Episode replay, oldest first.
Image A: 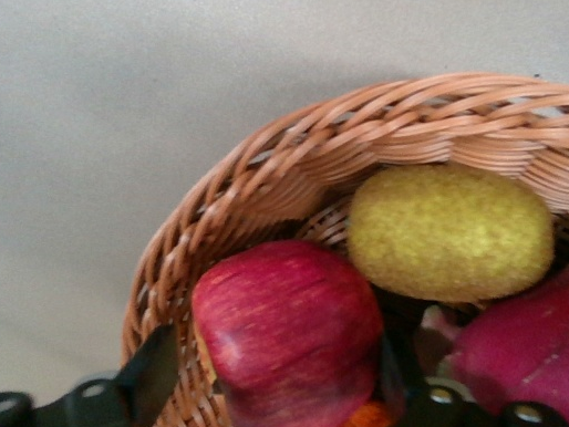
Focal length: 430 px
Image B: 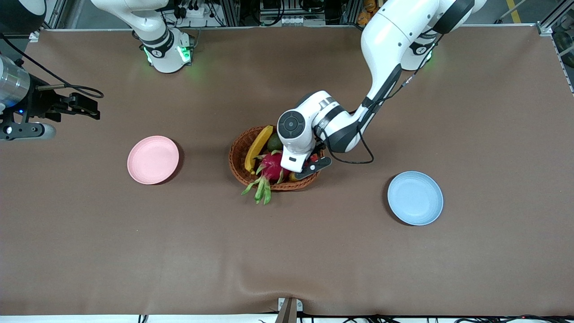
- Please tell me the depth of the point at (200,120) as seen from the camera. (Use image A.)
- around 20.9 cm
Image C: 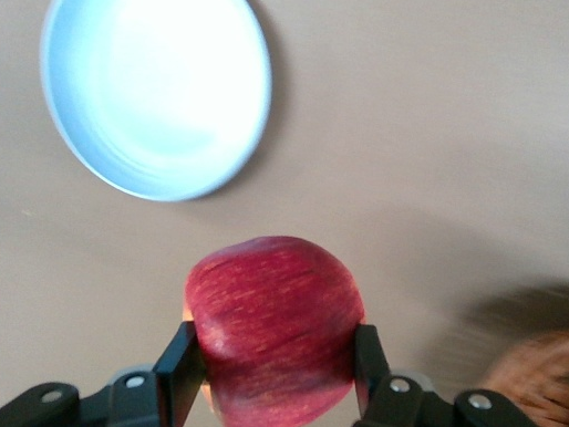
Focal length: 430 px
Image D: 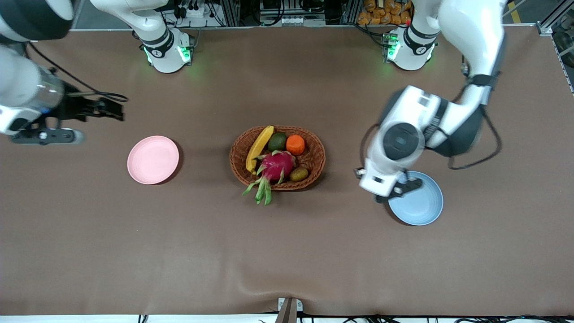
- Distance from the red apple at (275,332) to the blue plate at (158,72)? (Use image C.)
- around 29.3 cm
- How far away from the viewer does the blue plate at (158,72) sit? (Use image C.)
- around 35.9 cm
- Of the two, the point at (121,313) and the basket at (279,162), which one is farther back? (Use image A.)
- the point at (121,313)
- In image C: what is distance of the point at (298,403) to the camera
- around 13.3 cm
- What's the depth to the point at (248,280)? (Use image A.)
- around 13.9 cm
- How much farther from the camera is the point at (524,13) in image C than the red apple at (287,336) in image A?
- 15.3 cm
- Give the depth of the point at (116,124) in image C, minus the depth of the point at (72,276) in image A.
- 12.8 cm
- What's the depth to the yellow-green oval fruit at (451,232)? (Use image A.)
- around 12.6 cm
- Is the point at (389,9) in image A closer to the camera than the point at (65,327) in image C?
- yep
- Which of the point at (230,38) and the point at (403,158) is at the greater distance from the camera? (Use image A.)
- the point at (230,38)
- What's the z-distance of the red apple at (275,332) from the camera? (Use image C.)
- around 13.1 cm
